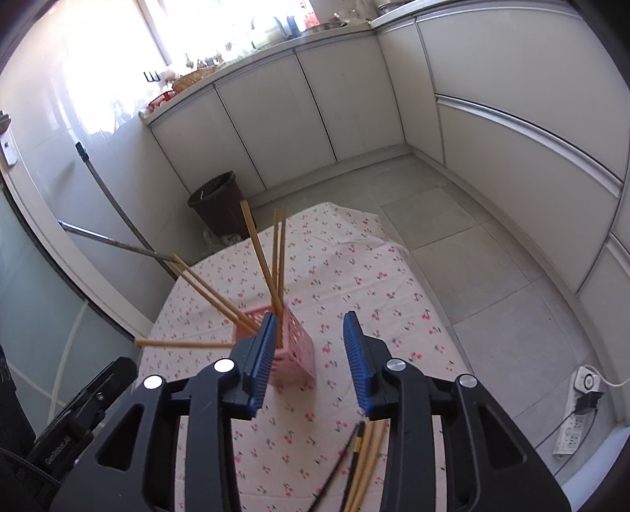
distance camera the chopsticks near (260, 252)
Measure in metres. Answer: About 0.261 m
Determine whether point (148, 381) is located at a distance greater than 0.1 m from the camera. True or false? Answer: False
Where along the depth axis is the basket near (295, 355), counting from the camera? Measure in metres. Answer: About 0.270 m
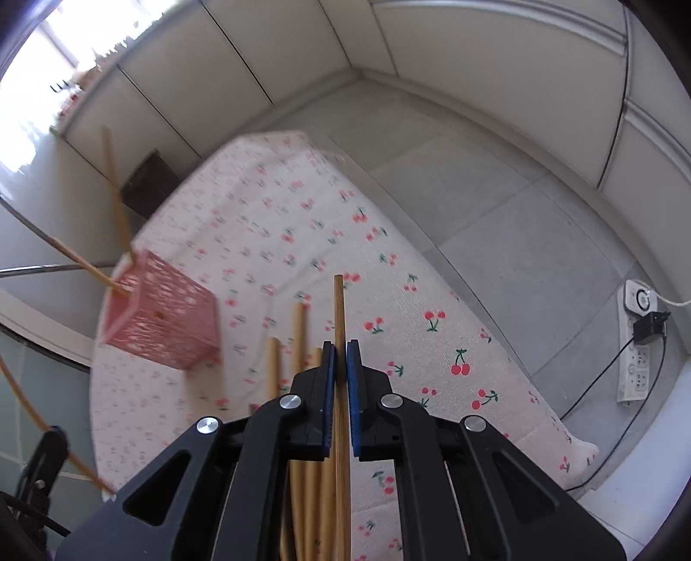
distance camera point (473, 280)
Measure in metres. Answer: About 0.430 m
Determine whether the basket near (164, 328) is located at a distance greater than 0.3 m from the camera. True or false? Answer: False
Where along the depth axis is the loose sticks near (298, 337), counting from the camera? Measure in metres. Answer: About 0.205 m
